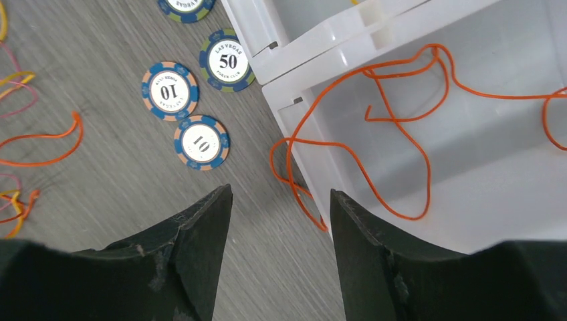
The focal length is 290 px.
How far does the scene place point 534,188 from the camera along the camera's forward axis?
19.9 centimetres

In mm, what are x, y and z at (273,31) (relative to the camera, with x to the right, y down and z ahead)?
(-6, -65, 145)

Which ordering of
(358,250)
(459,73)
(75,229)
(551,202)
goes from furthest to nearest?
(75,229) → (551,202) → (459,73) → (358,250)

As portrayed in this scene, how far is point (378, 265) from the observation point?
74mm

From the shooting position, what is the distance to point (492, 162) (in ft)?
0.638

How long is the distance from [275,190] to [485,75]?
15.8 centimetres

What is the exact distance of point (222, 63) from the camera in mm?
191

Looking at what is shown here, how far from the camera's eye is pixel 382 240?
81 mm

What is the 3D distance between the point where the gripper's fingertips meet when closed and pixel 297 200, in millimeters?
67

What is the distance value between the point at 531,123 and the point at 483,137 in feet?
0.100

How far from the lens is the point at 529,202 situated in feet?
0.667

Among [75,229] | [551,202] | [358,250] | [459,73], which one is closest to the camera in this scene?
[358,250]

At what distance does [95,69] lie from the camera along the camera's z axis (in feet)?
0.654

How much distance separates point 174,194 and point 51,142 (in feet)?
0.329

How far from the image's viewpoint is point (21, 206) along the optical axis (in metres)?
0.232

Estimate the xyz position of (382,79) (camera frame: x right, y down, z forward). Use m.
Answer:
(0.063, -0.053, 0.187)

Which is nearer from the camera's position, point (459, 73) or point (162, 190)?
point (459, 73)

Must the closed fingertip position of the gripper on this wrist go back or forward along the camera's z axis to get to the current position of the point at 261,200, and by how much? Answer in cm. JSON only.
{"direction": "forward", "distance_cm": 6.8}

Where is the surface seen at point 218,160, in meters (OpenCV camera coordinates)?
(-0.048, 0.000, 0.209)

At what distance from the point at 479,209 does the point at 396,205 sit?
2.33 inches

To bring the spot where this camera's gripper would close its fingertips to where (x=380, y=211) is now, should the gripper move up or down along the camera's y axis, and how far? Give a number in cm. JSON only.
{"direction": "down", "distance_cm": 2.0}

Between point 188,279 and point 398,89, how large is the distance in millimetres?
166

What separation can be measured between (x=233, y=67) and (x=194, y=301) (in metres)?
0.146

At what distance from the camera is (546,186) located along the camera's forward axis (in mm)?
199

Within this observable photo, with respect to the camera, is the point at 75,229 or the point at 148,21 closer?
the point at 148,21

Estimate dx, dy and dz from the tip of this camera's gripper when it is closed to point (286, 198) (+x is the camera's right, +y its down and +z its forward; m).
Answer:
(0.004, 0.011, 0.066)

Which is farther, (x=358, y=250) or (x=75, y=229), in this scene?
(x=75, y=229)
